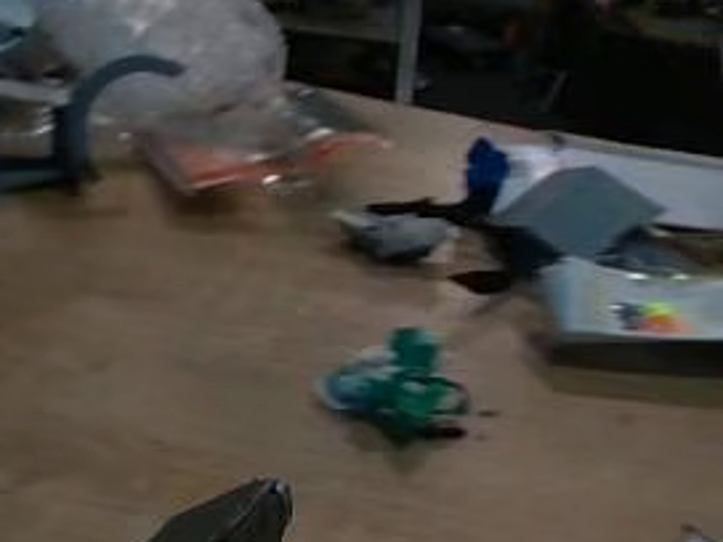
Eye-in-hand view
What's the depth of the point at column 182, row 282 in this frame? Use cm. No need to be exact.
about 47 centimeters

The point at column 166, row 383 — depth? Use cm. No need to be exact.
about 39 centimeters

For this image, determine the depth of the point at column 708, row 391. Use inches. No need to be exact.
about 17 inches

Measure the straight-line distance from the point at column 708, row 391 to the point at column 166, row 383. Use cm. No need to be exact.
about 21 centimeters

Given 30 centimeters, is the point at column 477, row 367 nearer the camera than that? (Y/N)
N

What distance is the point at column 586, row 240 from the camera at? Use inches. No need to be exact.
about 19 inches

